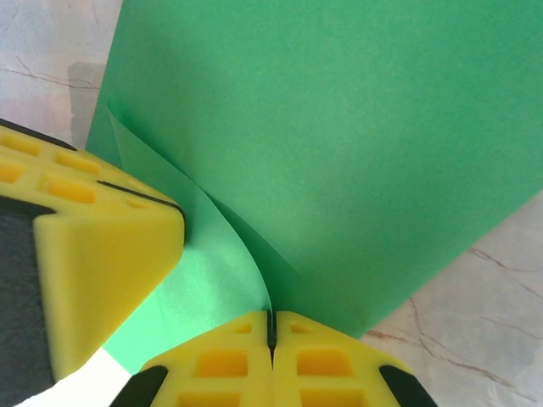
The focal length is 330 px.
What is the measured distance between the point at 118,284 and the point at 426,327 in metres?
0.069

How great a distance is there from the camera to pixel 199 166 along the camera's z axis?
0.088 meters

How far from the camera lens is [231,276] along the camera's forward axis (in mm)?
92

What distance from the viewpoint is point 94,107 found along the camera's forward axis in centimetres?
9.7

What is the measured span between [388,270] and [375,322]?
0.049ft

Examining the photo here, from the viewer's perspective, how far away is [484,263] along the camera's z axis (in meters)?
0.066

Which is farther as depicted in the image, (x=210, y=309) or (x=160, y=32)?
(x=210, y=309)

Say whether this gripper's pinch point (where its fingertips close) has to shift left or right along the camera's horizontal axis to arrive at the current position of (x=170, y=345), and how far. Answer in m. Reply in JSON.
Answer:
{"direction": "left", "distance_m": 0.035}

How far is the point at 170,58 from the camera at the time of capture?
81 millimetres

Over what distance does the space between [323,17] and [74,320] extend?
74mm

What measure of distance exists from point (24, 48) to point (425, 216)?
0.123 metres

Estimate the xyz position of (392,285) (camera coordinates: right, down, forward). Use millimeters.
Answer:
(29, 19, 76)

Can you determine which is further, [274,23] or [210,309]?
[210,309]

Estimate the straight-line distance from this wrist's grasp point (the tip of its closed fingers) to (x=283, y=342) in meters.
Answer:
0.021

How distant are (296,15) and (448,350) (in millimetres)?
80

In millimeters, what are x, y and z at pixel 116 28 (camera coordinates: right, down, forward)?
(-39, -45, 85)

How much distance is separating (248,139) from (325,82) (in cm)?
2.2

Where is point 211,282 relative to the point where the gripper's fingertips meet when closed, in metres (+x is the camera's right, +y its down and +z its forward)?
(-0.018, -0.013, 0.003)

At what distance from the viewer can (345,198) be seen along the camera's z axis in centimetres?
7.4

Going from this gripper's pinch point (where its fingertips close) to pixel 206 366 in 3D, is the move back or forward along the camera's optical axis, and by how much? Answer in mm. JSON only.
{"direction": "back", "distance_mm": 21}

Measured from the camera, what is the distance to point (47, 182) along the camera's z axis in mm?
68

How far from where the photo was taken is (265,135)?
0.077m

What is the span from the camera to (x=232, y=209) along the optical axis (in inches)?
3.45

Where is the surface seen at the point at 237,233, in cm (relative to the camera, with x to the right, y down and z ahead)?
(-0.8, 0.8, 8.7)
